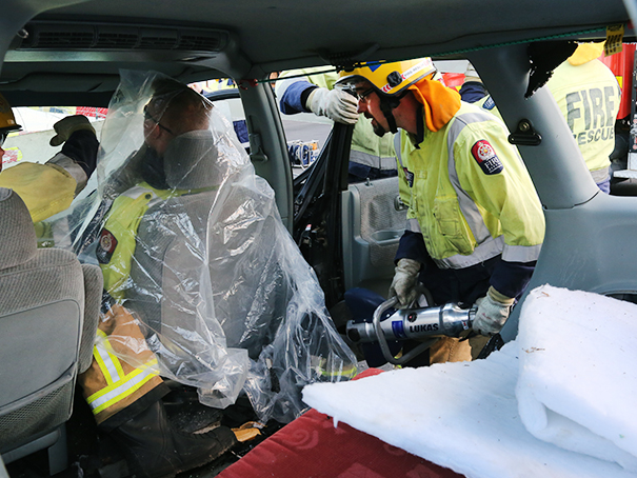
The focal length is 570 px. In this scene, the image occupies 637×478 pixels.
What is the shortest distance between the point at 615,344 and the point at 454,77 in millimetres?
4954

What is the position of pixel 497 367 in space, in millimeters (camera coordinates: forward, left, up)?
(1176, -375, -270)

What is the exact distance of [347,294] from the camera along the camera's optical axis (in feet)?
10.2

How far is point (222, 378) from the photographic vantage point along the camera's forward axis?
2320mm

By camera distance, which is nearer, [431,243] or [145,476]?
[145,476]

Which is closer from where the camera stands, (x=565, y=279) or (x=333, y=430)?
(x=333, y=430)

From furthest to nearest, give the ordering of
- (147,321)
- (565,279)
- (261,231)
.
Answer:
(261,231), (147,321), (565,279)

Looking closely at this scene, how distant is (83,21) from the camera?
5.63ft

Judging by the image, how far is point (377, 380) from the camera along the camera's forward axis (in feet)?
3.85

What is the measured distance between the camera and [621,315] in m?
1.13

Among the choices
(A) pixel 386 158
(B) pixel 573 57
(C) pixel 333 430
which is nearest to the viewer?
(C) pixel 333 430

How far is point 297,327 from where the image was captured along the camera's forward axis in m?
2.72

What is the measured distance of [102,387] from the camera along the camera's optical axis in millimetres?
2080

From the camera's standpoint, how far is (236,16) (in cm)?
186

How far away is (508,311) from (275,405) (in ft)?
3.68

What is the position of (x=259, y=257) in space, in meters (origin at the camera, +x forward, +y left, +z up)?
(2.66, 0.27, -0.09)

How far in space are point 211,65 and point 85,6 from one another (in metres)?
1.06

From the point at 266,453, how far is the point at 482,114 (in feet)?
6.46

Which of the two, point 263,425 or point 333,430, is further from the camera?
point 263,425

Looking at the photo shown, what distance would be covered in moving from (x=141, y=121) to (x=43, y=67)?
0.78 meters

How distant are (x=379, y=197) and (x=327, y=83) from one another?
1075 millimetres

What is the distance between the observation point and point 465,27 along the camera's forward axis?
180 cm

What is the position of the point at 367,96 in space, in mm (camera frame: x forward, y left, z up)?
(2744, -242, 694)
